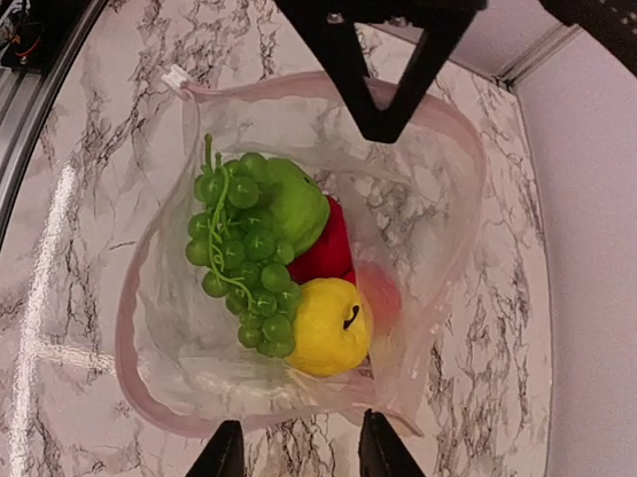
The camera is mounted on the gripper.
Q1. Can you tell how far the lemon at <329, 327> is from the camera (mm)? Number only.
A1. 272

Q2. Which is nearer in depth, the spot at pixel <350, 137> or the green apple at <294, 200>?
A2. green apple at <294, 200>

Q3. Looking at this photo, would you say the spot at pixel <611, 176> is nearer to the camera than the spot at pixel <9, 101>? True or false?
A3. False.

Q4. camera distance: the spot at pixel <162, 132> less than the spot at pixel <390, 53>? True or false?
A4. True.

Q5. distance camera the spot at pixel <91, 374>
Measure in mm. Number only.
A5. 291

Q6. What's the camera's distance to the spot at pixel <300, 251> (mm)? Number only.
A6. 285

